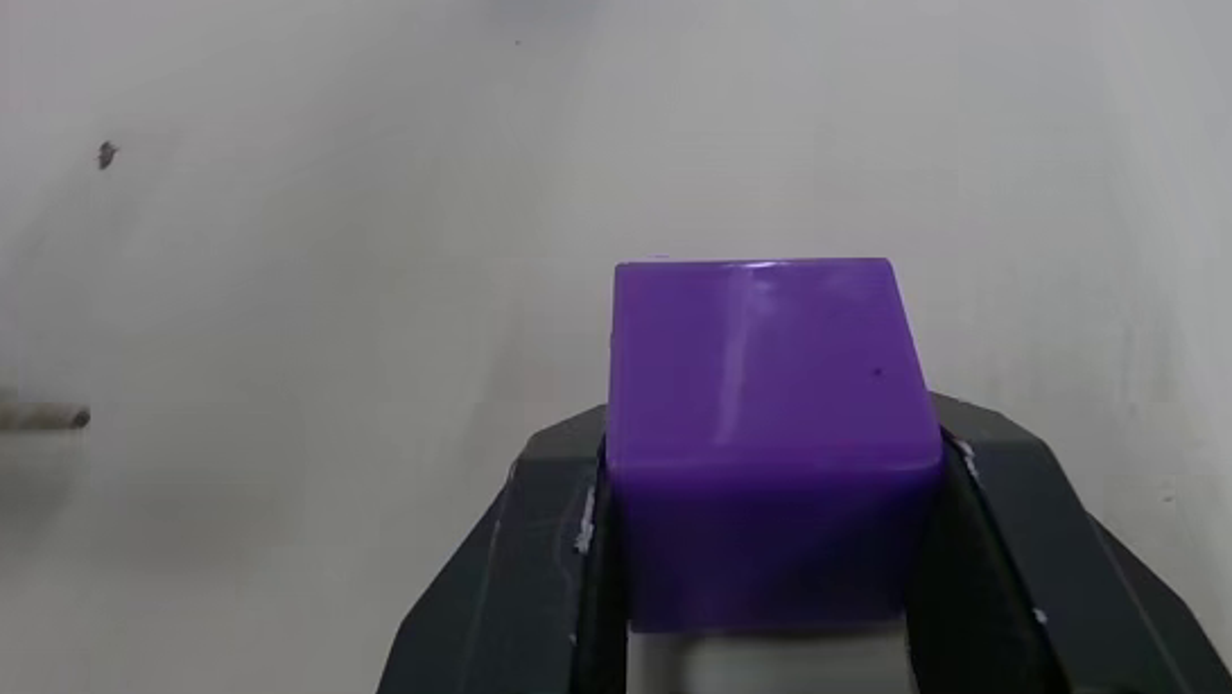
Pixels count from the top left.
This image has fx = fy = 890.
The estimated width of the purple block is 2.9 cm.
